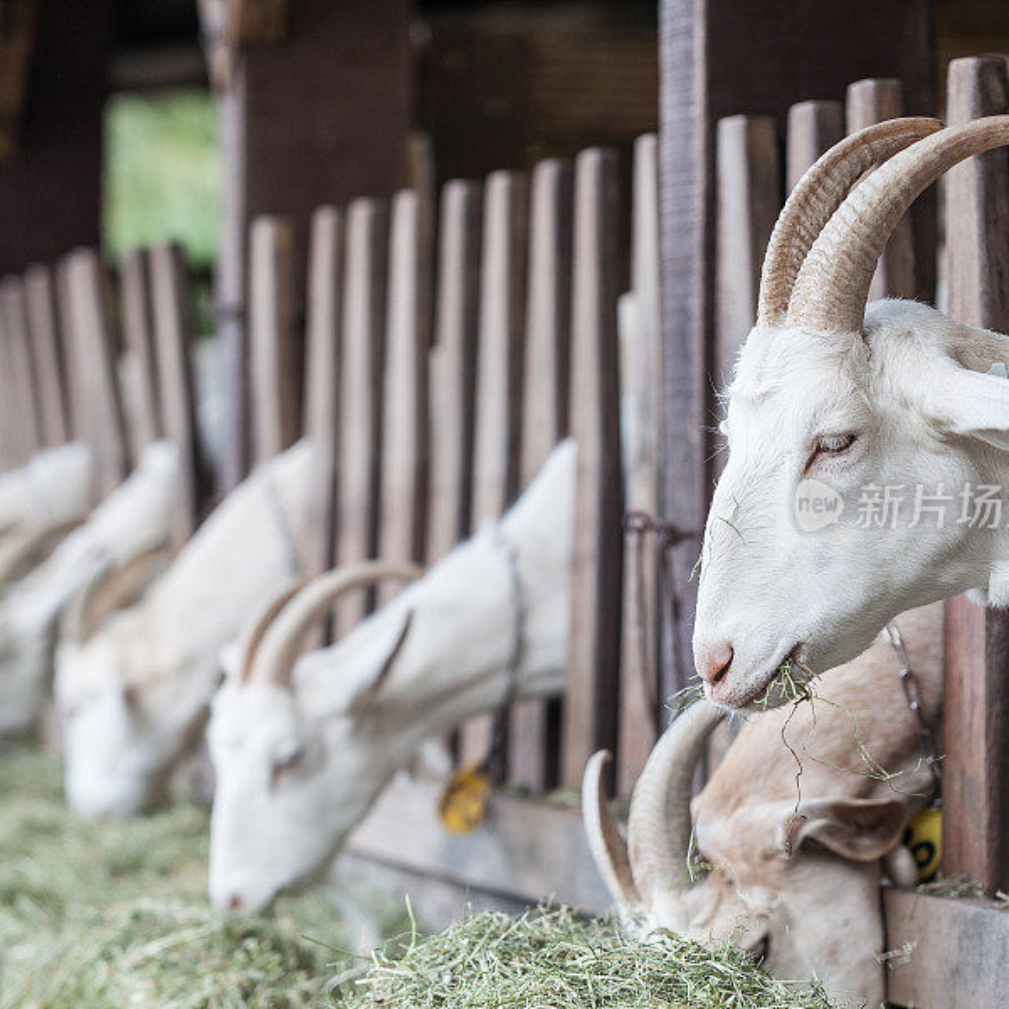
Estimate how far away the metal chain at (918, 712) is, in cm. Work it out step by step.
Endpoints: (896, 620), (935, 800)
Physical size: about 34.2 cm
Size in the image = sqrt((935 - 896)^2 + (800 - 620)^2) = 184 px
Focal length: about 1620 px
Distance from the camera = focal length * physical size / size in the image = 1620 * 34.2 / 184 = 301.1 cm
